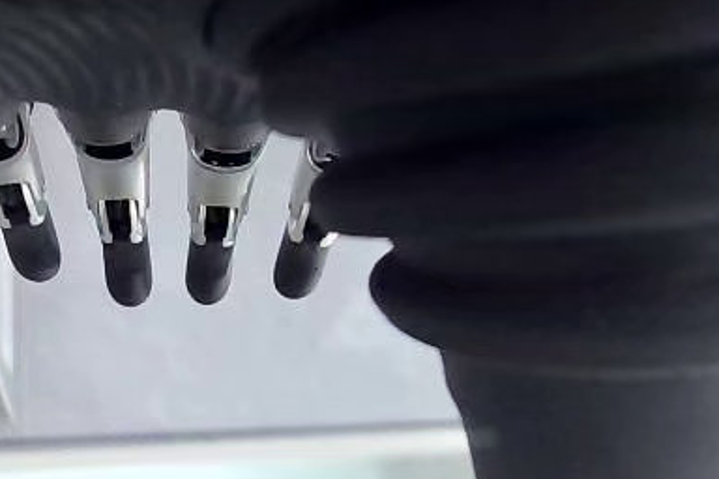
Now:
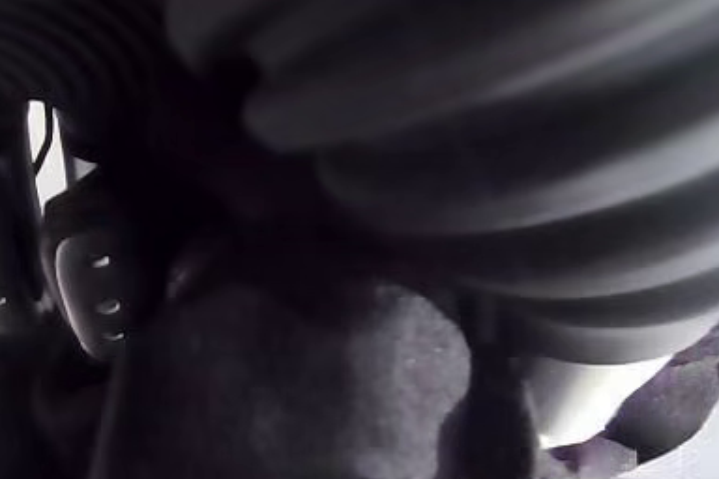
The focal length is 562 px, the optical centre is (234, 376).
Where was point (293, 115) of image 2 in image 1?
moved
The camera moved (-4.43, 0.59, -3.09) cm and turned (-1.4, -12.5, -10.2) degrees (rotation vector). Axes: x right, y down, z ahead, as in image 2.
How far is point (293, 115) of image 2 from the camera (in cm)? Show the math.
Same point in image 1: it moved, so can't triangulate
Depth ~ 6.1 cm
